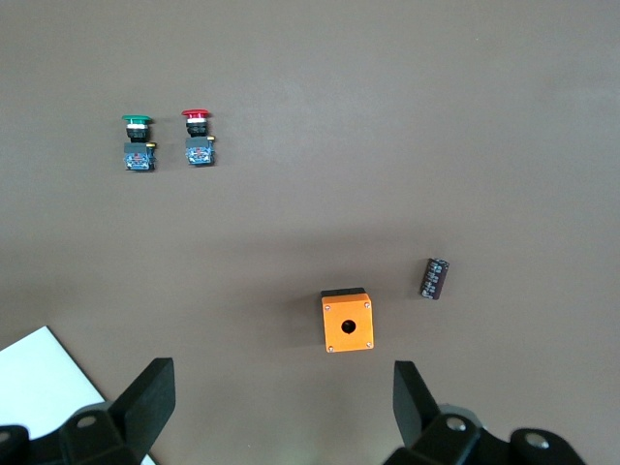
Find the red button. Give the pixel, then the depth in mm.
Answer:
(198, 141), 540 mm

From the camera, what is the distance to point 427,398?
0.119 meters

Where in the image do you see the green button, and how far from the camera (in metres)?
[138, 145], 0.538 metres

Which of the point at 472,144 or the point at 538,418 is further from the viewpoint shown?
the point at 538,418

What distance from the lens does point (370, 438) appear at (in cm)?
66.4

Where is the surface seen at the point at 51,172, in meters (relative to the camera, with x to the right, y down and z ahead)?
(-0.399, -0.094, 0.568)

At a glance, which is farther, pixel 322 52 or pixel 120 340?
pixel 120 340

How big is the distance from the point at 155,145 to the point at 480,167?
1.649 ft

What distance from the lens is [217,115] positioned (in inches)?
22.12

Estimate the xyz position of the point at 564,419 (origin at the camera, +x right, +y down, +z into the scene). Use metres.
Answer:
(0.454, 0.335, 0.669)

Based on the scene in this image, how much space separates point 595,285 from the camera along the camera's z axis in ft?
2.056

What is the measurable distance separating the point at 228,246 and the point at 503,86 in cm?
49.1

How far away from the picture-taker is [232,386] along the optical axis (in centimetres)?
63.9

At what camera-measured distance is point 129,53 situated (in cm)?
54.3

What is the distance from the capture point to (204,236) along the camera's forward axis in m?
0.593

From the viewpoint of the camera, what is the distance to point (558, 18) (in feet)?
1.810

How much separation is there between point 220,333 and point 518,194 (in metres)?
0.535

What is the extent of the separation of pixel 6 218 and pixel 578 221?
912 mm
